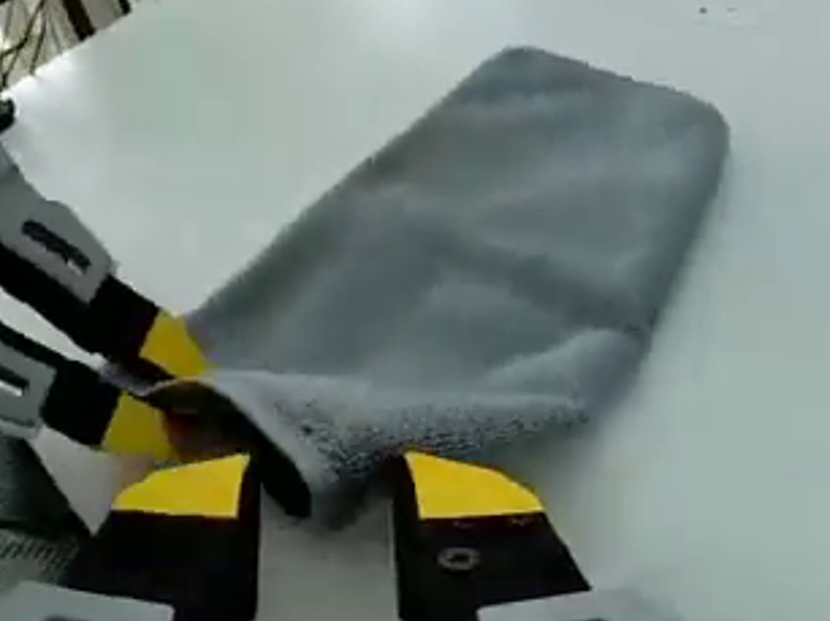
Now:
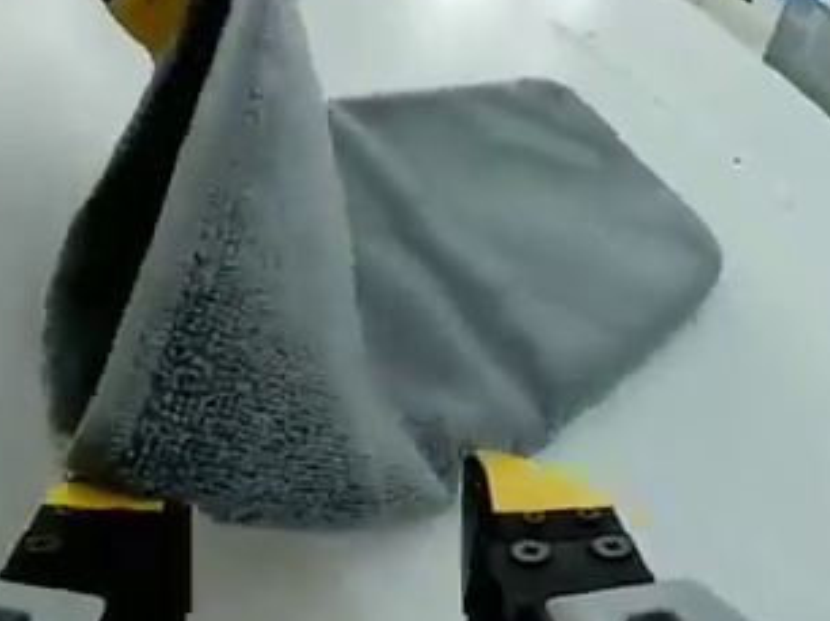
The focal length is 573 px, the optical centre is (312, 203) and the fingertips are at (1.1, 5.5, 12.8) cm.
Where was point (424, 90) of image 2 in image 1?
[412, 126]
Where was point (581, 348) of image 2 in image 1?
[634, 268]
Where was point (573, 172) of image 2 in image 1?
[567, 118]
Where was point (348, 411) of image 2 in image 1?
[478, 407]
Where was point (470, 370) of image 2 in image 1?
[553, 334]
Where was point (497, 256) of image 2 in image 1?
[534, 230]
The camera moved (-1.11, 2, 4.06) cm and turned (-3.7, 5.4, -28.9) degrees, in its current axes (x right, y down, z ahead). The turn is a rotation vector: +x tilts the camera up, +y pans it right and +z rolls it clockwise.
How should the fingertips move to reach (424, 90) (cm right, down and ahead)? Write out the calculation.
Same point in image 1: (412, 126)
Lens distortion: small
Without the rotation = (412, 126) rotated by (3.7, -5.4, 28.9) degrees = (393, 135)
Shift in y = 135 - 90 = 45 px
Pixels from centre = 135 - 203 = -68 px
Depth = (focal length * move down - pixels from centre * move ahead) / shift = (573 * 2 - (-68) * 4.06) / 45 = (1146 - (-276.08)) / 45 = 1422.08 / 45 = 31.6 cm
Right of the camera ~ 6.4 cm
Down from the camera ~ -6.4 cm
From the fingertips = (right, down, depth) - fingertips = (6.4, -6.4, 31.6) - (1.1, 5.5, 12.8) = (5.3, -11.9, 18.8) cm
Would the fingertips close on that exact spot? no
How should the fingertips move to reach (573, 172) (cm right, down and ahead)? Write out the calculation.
Same point in image 1: (567, 118)
Lens distortion: large, but it mostly cancels out here
Without the rotation = (567, 118) rotated by (3.7, -5.4, 28.9) degrees = (525, 202)
Shift in x = 525 - 573 = -48 px
Pixels from centre = 525 - 312 = 213 px
Depth = (focal length * move right - pixels from centre * move ahead) / shift = (573 * (-1.11) - 213 * 4.06) / (-48) = (-636.03 - 864.78) / (-48) = -1500.81 / (-48) = 31.3 cm
Right of the camera ~ 15.3 cm
Down from the camera ~ -1.8 cm
From the fingertips = (right, down, depth) - fingertips = (15.3, -1.8, 31.3) - (1.1, 5.5, 12.8) = (14.2, -7.3, 18.5) cm
Would the fingertips close on that exact spot? no
